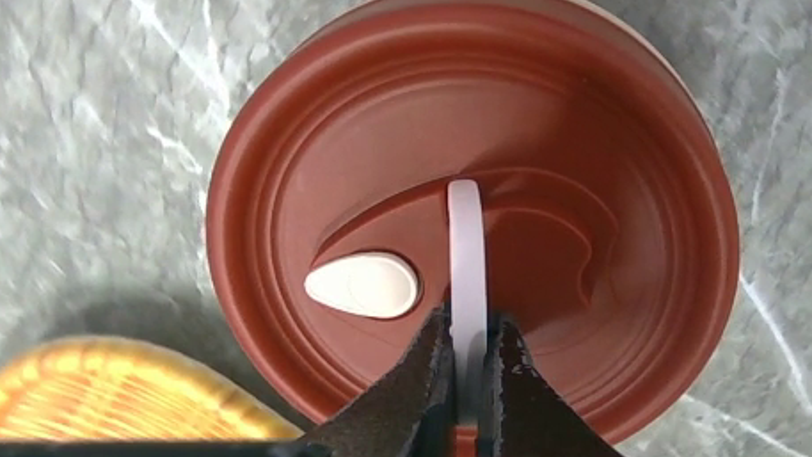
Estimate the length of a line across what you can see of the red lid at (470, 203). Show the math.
Physical span ≈ 10.5 cm
Edges: (209, 185), (734, 223)
Span in the image = √((734 - 209)² + (223 - 185)²) = 526 px
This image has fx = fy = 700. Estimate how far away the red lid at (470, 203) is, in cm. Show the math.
Distance from the camera = focal length · physical span / span in the image = 700 · 10.5 / 526 = 14.0 cm
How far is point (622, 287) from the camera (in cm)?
14.9
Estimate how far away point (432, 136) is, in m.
0.135
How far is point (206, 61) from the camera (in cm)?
20.4
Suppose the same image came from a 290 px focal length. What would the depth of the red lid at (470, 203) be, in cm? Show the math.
Distance from the camera = focal length · physical span / span in the image = 290 · 10.5 / 526 = 5.8 cm
